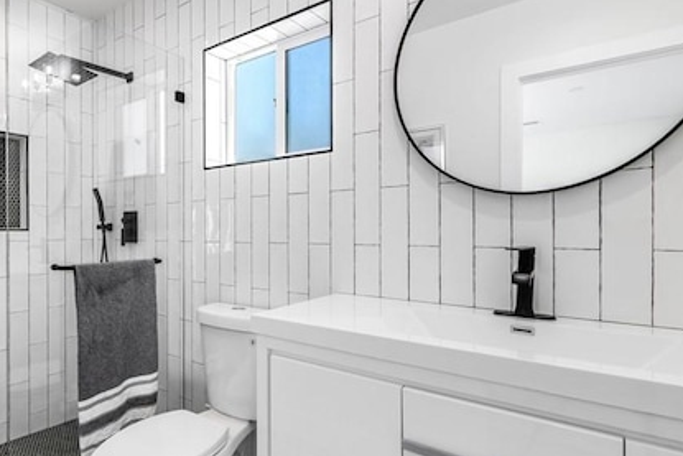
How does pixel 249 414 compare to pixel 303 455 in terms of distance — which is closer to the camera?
pixel 303 455

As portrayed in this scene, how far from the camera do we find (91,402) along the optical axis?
1472 millimetres

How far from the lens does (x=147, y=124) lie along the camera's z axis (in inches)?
70.2

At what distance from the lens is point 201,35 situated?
196 centimetres

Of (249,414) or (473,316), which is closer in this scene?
(473,316)

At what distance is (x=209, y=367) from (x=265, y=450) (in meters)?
0.51

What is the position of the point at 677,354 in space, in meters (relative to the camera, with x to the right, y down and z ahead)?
(0.67, 0.26, 1.03)

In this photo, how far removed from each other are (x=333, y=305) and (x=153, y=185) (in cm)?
98

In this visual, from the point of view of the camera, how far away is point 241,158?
2009 mm

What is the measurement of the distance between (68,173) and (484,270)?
1487 millimetres

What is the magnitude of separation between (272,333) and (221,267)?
2.56 feet

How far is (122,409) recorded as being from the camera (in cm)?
158

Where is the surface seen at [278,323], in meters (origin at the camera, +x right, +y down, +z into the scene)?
(-0.17, 0.26, 1.18)

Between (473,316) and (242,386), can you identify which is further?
(242,386)

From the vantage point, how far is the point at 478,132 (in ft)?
4.51

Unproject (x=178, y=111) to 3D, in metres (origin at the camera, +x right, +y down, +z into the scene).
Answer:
(-0.76, -0.54, 1.95)

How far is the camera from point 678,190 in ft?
3.84

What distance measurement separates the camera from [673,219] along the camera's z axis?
1174mm

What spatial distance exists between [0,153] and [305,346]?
190 cm

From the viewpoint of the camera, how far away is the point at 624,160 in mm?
1205

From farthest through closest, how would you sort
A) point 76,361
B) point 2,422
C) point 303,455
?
1. point 2,422
2. point 76,361
3. point 303,455

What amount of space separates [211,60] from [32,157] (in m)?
0.88

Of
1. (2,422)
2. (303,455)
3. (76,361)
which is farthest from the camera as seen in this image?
(2,422)
